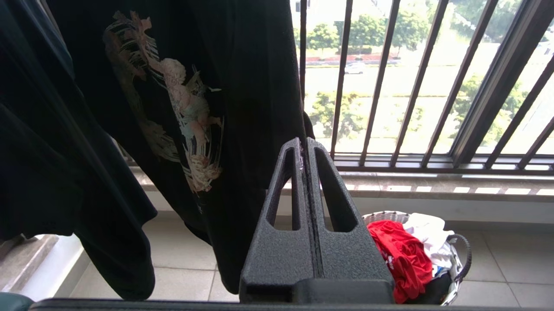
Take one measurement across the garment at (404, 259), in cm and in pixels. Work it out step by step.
Actual size: about 24.1 cm
Endpoints: (389, 220), (418, 295)
Size in the image = sqrt((418 - 389)^2 + (295 - 220)^2) = 80 px
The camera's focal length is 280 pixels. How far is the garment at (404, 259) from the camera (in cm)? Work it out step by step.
Distance = focal length * actual size / size in the image = 280 * 24.1 / 80 = 84.3 cm
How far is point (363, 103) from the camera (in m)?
1.004
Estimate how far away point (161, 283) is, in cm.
117.7
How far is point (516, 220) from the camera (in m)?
1.189
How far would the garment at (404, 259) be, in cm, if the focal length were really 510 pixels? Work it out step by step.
Distance = focal length * actual size / size in the image = 510 * 24.1 / 80 = 153.6 cm
